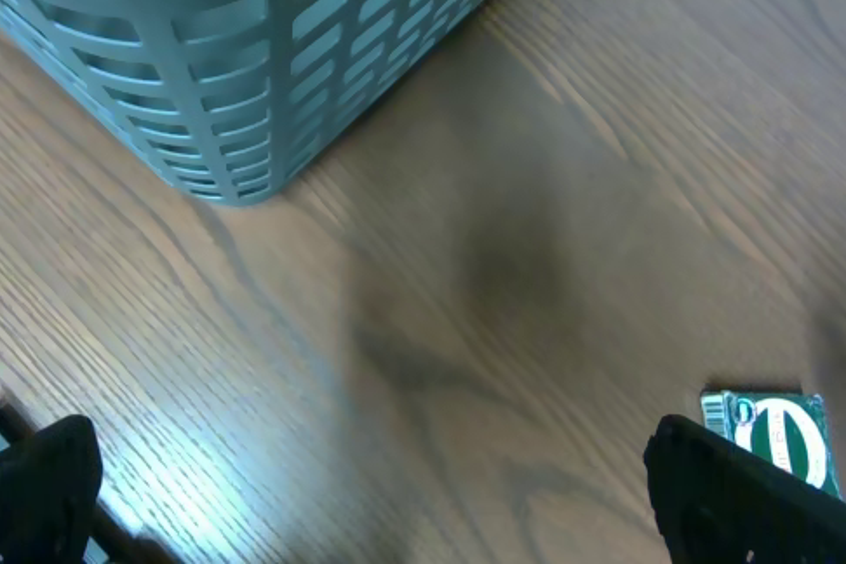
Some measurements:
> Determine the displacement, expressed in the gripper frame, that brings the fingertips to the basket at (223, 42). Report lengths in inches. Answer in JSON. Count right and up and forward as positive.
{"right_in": -1.6, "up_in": 2.2, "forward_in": 3.8}
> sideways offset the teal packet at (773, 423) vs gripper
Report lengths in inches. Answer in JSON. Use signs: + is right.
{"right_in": 9.3}
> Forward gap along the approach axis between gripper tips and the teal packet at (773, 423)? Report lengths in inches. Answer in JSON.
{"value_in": 7.1}
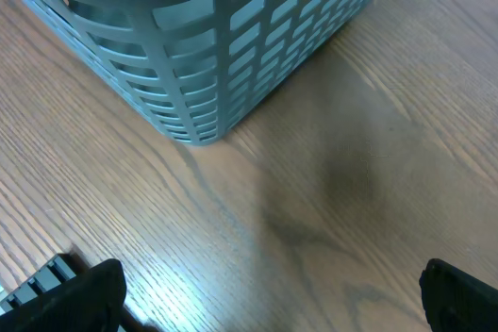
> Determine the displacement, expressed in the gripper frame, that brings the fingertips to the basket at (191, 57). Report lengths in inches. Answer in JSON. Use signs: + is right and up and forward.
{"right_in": -1.6, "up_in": 2.2, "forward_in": 3.8}
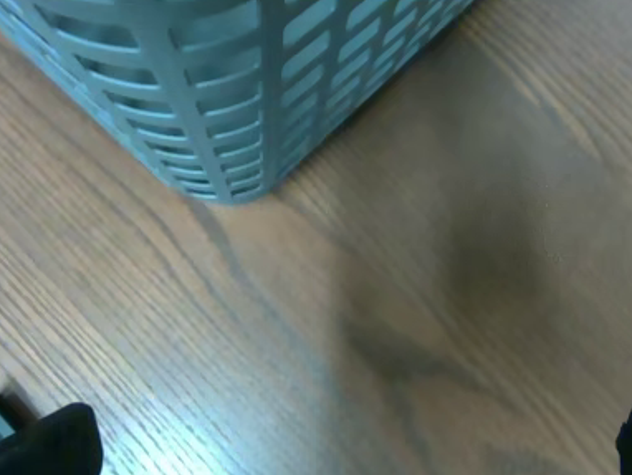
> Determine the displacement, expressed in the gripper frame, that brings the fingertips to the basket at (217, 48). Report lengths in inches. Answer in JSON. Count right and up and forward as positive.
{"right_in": -1.6, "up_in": 2.2, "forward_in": 3.8}
